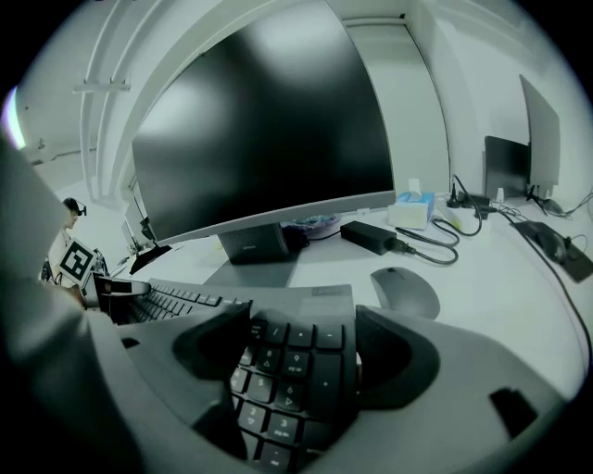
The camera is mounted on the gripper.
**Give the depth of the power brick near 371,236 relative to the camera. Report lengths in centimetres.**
around 26.1 centimetres

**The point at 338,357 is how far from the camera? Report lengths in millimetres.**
around 64 millimetres

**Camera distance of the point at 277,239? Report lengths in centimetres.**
around 28.4 centimetres

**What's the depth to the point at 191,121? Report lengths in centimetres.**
around 15.1 centimetres

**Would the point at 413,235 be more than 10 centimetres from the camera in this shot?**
yep

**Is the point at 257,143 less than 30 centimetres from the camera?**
yep

